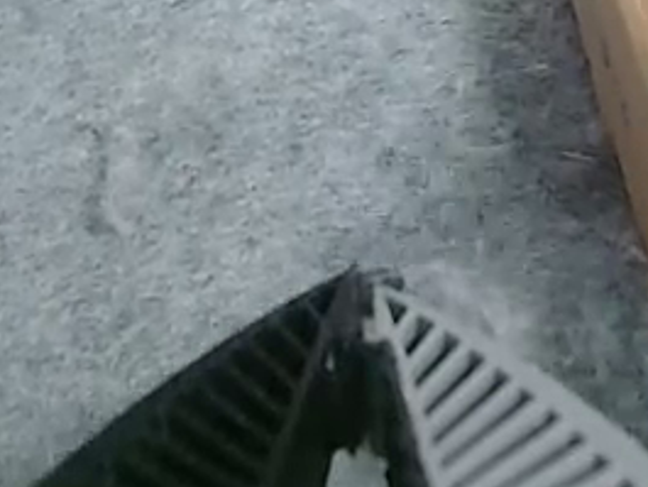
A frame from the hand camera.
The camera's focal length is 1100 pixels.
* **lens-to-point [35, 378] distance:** 26.4 centimeters
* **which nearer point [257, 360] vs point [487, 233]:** point [257, 360]
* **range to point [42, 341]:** 27.1 centimeters
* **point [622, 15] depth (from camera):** 23.9 centimeters
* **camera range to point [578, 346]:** 24.1 centimeters
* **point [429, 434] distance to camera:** 10.7 centimeters
